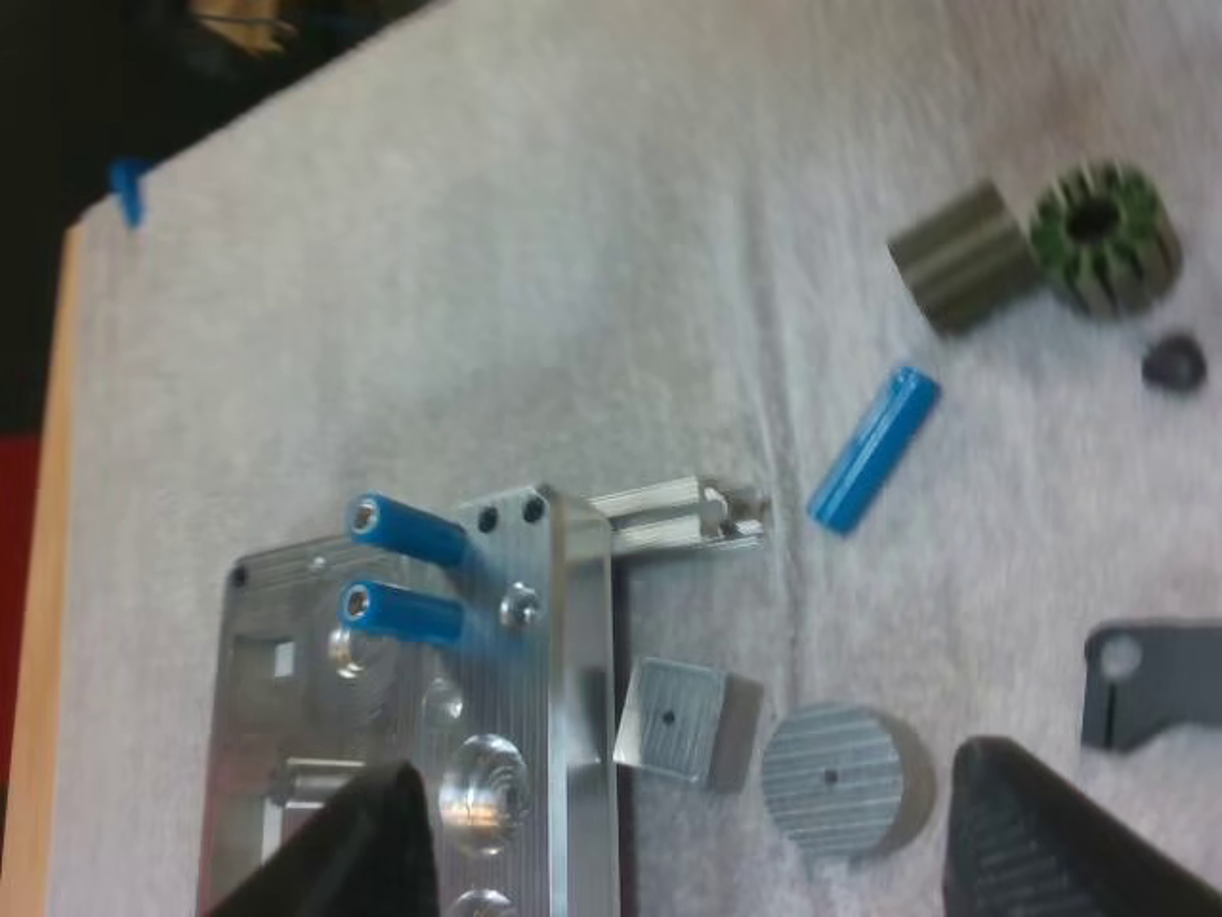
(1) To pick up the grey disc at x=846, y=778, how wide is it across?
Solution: 5.5 cm
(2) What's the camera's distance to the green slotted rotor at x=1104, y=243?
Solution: 36.5 cm
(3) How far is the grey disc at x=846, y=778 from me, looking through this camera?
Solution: 37.3 cm
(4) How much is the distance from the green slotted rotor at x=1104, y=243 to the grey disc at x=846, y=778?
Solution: 18.6 cm
